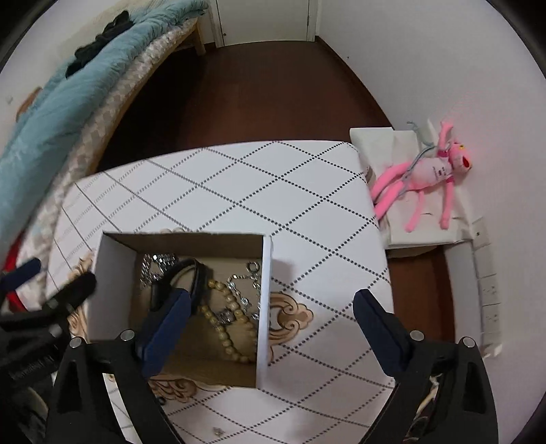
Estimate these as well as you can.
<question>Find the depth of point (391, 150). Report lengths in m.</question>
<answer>0.57 m</answer>
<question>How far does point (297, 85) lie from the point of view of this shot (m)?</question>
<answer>1.02 m</answer>
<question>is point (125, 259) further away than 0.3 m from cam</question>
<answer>no</answer>
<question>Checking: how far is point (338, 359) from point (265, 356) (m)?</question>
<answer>0.10 m</answer>
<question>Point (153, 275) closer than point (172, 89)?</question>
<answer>yes</answer>
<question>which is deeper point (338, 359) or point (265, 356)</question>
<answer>point (338, 359)</answer>
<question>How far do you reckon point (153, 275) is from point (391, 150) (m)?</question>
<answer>0.71 m</answer>
